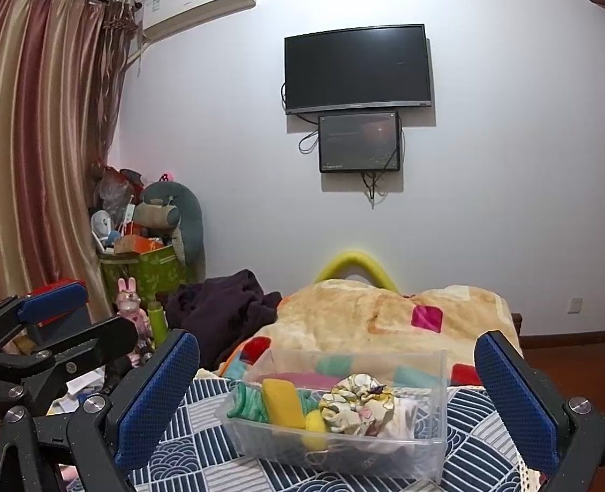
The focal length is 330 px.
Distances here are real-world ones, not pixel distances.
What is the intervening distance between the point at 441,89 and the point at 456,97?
83mm

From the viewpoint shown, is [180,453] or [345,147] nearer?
[180,453]

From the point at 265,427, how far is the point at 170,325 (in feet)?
2.78

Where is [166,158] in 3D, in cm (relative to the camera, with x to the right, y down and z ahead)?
(-88.2, -55.2, 194.8)

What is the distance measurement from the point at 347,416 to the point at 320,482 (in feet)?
0.30

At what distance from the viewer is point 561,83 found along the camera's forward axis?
3.740 feet

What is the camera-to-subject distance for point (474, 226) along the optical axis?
1.47 m

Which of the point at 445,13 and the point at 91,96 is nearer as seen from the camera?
the point at 445,13

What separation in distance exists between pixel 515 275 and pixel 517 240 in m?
0.18

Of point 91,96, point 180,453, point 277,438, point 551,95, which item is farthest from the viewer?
point 91,96

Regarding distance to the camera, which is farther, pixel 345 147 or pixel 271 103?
pixel 271 103

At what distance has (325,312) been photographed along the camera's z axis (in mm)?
912

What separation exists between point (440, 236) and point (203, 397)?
1381mm

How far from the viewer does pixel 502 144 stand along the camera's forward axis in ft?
4.37

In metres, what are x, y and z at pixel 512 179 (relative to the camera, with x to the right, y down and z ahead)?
(1.012, -0.326, 1.350)

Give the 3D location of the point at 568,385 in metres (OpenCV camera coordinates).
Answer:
(1.247, 0.680, 1.090)

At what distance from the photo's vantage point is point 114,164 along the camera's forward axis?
2.06 m

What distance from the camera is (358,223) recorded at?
165.3 cm

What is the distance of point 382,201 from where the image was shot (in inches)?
62.58

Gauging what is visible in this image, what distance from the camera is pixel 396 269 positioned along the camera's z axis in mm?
1641

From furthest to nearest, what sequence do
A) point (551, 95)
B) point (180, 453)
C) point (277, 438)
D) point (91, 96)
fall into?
point (91, 96), point (551, 95), point (180, 453), point (277, 438)

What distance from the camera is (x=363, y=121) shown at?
146.4 centimetres
